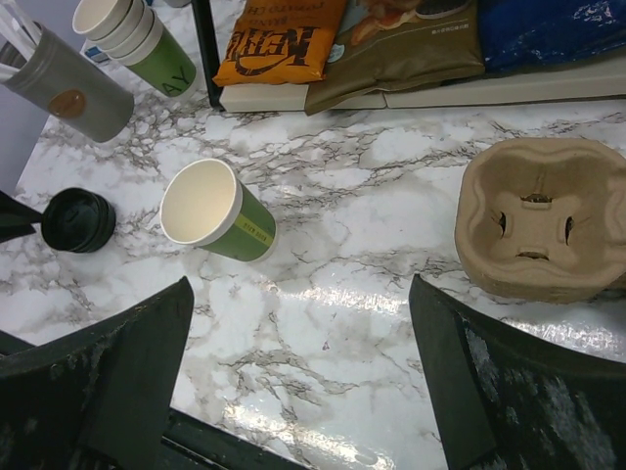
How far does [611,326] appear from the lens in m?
0.293

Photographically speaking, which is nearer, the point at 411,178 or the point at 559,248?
the point at 559,248

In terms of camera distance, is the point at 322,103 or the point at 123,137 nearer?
the point at 322,103

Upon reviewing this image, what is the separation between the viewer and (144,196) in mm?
562

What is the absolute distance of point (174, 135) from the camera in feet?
1.903

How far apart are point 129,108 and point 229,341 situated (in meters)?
0.452

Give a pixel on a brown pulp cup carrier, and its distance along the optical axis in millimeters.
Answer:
(543, 220), 289 millimeters

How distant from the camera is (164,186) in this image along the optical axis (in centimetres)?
55.0

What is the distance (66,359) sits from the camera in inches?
2.97

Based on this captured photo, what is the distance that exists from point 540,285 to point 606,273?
37 mm

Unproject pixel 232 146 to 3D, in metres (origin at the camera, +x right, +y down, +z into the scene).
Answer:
(-0.114, -0.123, 0.522)

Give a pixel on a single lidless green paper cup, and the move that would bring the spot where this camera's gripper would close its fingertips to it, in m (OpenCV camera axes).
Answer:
(216,210), offset (-0.088, -0.045, 0.217)

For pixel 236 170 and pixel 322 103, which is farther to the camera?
pixel 236 170

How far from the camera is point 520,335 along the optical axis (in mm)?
89

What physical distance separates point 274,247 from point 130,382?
0.340m

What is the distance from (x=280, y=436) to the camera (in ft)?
1.206

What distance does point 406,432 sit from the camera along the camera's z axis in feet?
1.067

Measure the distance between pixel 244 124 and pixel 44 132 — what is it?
48.6cm

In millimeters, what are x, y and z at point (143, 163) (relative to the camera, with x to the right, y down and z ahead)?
(-266, -114, 589)
